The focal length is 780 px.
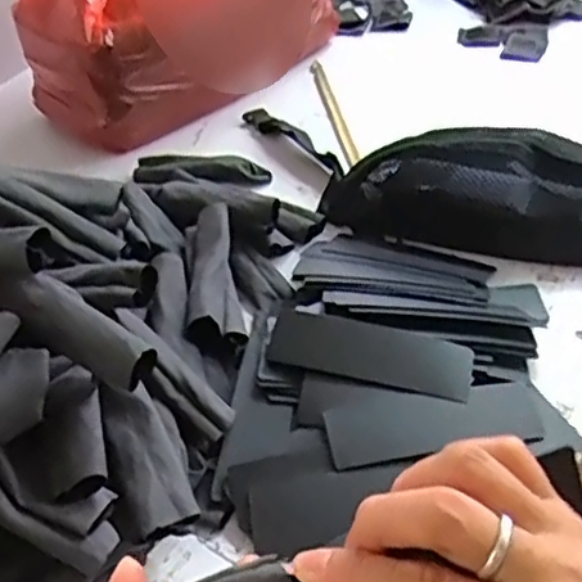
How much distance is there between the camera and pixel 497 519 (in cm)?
25.4

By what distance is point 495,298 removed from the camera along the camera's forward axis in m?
0.638

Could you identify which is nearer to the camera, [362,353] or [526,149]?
[362,353]

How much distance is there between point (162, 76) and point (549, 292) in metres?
0.457

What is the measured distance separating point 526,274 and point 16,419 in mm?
434

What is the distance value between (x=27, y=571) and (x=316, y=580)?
274 mm

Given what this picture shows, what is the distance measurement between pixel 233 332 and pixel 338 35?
0.572 meters

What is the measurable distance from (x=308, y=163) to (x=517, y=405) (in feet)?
1.176

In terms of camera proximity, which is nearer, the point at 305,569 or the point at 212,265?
the point at 305,569

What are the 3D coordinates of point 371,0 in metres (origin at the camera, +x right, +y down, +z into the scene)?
(0.114, -0.409, 1.101)

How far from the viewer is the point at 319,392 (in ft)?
1.852

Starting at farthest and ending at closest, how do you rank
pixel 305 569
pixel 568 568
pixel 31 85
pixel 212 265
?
pixel 31 85 → pixel 212 265 → pixel 305 569 → pixel 568 568

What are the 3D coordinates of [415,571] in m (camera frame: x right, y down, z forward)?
(0.040, 0.090, 0.253)

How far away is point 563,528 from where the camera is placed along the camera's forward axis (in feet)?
0.871

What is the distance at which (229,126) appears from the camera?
0.904 meters

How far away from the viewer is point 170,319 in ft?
1.977

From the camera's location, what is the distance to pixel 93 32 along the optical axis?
789 millimetres

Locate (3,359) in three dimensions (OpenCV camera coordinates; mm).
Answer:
(-168, 40, 455)

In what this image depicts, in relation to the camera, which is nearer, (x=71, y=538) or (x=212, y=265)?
(x=71, y=538)

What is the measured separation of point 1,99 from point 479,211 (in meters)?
0.619

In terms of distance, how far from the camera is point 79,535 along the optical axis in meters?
0.452

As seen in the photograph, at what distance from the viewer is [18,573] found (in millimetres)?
472

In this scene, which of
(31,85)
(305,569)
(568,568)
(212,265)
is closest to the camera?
(568,568)
